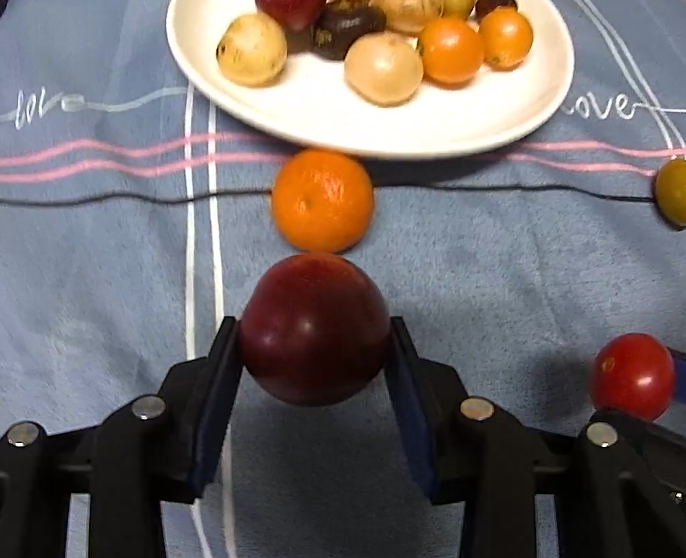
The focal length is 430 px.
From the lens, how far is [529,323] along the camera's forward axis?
0.19 metres

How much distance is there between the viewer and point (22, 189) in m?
0.20

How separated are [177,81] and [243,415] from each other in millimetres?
189

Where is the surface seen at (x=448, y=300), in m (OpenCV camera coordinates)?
(0.048, 0.011, 0.191)

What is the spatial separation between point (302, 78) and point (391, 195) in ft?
0.28

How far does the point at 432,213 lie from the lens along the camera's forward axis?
0.20 metres

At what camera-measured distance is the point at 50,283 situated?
0.18 metres

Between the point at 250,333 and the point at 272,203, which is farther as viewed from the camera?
the point at 272,203

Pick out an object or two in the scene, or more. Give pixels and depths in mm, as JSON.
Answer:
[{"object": "orange mandarin", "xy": [323, 200], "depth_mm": 172}, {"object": "dark red plum", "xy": [315, 330], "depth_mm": 100}, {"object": "white plate", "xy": [199, 52], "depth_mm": 206}]

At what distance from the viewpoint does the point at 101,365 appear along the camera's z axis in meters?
0.17

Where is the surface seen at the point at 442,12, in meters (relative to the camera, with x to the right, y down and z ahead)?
(0.070, -0.173, 0.240)

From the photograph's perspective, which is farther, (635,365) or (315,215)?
(315,215)

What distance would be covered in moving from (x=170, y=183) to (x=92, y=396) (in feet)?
0.37

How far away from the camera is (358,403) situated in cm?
17.5

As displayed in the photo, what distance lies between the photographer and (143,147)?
208 millimetres

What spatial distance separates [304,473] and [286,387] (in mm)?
79

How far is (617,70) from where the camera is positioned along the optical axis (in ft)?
0.80

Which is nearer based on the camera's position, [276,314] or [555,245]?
[276,314]
